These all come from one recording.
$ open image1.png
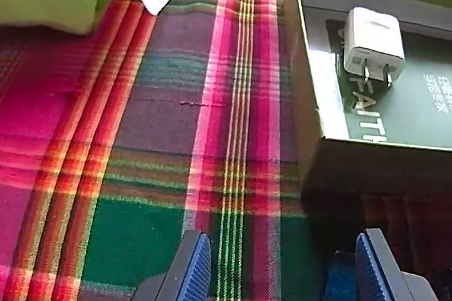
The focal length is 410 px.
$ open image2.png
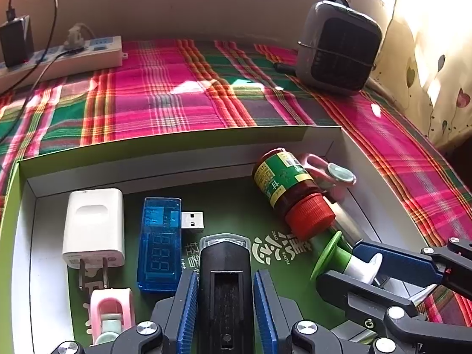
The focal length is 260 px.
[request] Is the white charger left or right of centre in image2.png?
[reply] left
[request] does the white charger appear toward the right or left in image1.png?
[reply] right
